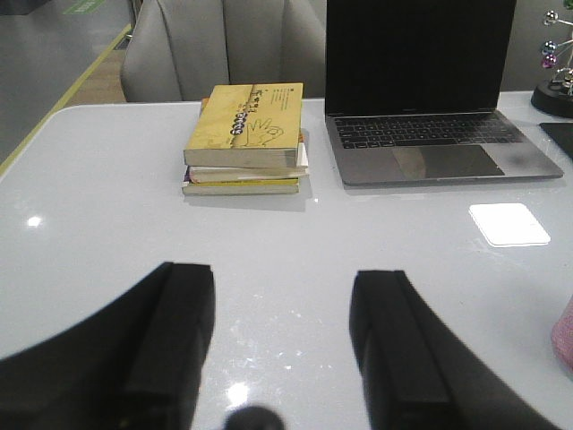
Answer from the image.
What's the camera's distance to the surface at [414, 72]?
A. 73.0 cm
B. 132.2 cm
A
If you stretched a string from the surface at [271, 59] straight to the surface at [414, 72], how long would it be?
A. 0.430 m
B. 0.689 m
A
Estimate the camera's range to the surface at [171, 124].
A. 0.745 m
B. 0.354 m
A
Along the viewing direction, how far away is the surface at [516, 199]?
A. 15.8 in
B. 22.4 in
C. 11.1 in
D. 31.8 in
B
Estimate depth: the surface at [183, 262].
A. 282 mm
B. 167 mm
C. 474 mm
C
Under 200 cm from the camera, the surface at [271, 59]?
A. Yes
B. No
A
